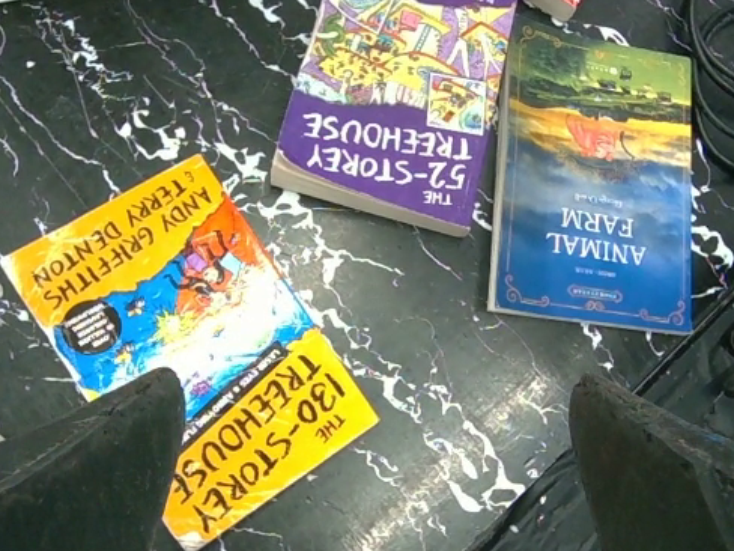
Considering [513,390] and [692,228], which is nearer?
[513,390]

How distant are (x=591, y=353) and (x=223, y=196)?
0.860 ft

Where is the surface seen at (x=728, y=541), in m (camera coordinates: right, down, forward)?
(0.046, 0.034, 0.079)

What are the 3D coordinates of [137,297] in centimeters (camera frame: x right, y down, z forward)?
(-13.2, 1.3, 38.0)

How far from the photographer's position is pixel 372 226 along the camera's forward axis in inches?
17.01

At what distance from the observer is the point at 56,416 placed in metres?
0.381

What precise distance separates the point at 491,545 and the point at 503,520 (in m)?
0.018

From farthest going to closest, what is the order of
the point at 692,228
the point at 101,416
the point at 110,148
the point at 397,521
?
1. the point at 692,228
2. the point at 110,148
3. the point at 397,521
4. the point at 101,416

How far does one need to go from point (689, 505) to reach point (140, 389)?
99 mm

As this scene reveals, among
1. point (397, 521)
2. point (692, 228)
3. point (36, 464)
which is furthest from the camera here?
point (692, 228)

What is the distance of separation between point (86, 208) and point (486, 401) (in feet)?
0.920

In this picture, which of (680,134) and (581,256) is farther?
(680,134)

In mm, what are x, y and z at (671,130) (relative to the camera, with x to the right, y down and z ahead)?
(222, -106, 470)

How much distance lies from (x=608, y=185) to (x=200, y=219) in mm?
276

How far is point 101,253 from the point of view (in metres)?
0.382

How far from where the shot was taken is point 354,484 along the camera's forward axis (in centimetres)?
39.5

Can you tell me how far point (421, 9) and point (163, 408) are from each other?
14.97 inches

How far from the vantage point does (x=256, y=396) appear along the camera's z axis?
377 mm

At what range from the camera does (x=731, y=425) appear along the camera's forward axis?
1.433 ft

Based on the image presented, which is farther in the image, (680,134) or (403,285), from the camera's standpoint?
(680,134)

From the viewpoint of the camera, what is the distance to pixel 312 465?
1.222 feet

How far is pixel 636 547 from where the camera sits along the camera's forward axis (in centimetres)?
10.8

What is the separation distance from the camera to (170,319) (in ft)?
1.245
